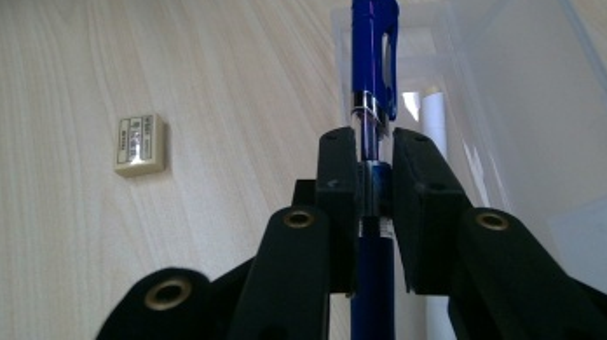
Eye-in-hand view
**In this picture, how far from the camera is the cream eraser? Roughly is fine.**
20 cm.

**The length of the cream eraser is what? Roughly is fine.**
3 cm.

